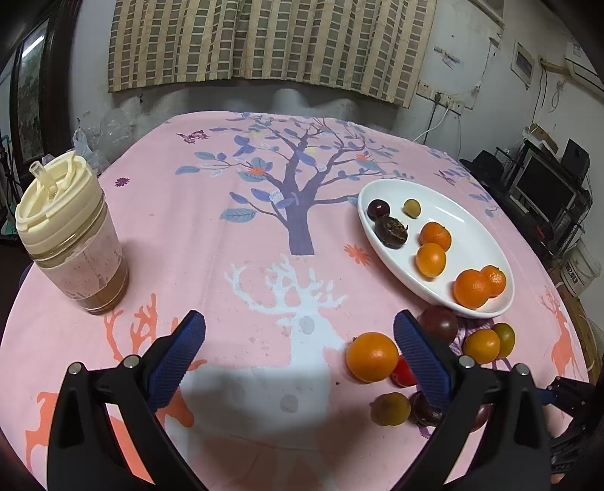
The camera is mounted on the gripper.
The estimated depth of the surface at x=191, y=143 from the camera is 0.381 meters.
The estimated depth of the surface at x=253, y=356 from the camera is 0.156 meters.
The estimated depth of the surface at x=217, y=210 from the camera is 0.260 meters.
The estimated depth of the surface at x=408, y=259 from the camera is 0.250 meters.
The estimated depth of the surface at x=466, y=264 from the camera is 0.264 meters.
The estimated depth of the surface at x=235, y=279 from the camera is 0.201 meters.
